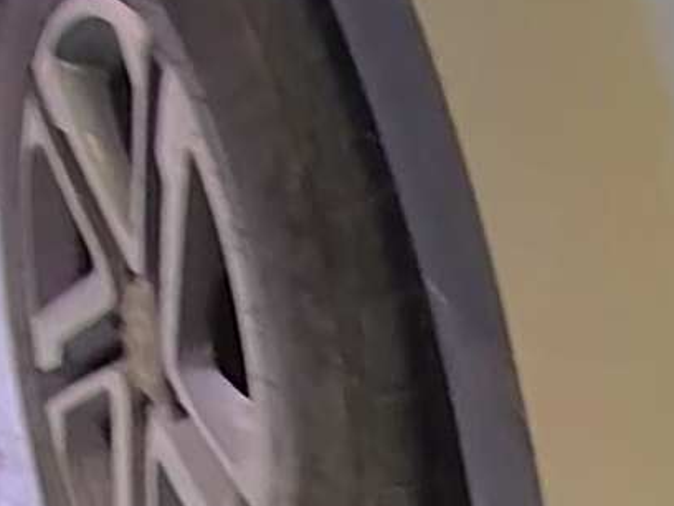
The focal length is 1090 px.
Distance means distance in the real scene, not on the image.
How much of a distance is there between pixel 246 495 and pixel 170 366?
0.108 m

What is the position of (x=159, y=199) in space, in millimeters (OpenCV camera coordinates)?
(-97, -29, 601)

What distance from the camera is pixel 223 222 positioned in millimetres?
510

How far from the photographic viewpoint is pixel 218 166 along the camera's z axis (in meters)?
0.497

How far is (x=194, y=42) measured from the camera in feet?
1.611

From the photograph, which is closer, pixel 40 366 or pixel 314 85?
pixel 314 85

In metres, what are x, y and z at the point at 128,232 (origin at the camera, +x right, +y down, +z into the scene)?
(-0.128, -0.013, 0.672)

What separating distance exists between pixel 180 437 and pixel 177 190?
0.174 meters

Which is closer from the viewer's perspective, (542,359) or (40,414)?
(542,359)

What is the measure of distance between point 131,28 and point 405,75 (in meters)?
0.313

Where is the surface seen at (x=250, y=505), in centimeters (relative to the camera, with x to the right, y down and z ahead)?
(-4.4, 12.8, 55.5)

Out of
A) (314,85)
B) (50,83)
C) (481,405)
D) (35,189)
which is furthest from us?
(35,189)

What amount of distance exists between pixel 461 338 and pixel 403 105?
72mm

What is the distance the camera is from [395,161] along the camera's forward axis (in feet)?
1.084

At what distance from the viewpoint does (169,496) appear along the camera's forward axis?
2.256 ft

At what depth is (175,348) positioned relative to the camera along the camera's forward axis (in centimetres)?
62.6

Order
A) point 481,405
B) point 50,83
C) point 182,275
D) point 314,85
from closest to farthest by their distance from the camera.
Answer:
point 481,405 < point 314,85 < point 182,275 < point 50,83

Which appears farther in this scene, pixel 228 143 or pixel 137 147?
pixel 137 147

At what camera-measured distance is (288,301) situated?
18.03 inches

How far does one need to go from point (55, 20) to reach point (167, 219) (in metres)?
0.169

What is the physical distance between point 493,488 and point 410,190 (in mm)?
96

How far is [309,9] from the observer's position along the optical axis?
1.452 feet

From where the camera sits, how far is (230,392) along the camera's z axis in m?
0.606
